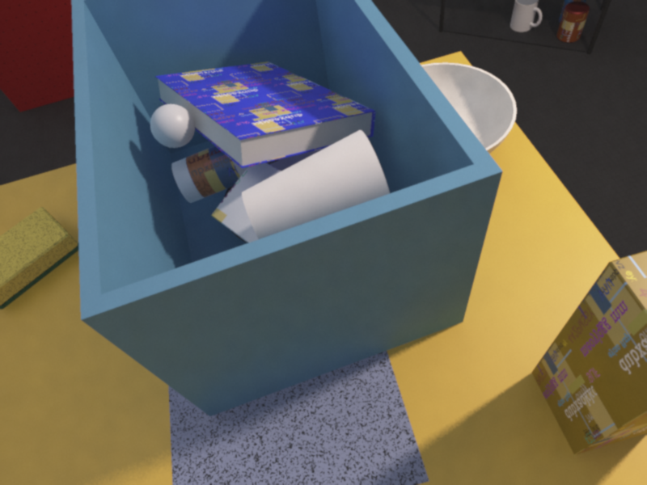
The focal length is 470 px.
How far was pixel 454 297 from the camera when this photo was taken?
0.413 m

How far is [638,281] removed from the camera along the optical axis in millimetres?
261

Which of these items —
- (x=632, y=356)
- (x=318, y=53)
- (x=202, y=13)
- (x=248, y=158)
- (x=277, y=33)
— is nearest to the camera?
(x=632, y=356)

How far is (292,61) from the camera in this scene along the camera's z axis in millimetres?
603

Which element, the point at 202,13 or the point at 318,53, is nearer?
the point at 202,13

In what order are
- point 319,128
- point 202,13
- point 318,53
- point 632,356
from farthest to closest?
point 318,53 → point 202,13 → point 319,128 → point 632,356

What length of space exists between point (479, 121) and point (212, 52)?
33.8 cm

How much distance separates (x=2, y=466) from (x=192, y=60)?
0.466 m

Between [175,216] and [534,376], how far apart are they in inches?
16.10

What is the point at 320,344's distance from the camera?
0.400 metres

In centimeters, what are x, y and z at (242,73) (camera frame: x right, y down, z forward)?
(-9.0, -18.7, 52.6)

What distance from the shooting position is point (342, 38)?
49.2 centimetres

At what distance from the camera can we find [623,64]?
1.543 metres

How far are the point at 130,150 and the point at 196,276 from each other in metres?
0.235

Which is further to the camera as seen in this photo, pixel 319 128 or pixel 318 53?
pixel 318 53

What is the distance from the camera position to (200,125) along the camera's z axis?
441 millimetres

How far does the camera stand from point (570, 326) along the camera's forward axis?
33.6 cm

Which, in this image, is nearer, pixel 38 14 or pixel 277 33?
pixel 277 33

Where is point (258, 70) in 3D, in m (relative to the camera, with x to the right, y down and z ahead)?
(-0.074, -0.195, 0.539)

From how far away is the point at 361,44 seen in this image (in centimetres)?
43.3

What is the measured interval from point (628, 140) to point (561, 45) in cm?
46.4

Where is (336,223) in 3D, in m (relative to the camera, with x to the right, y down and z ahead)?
(0.007, -0.011, 0.280)

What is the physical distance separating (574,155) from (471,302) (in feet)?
3.612
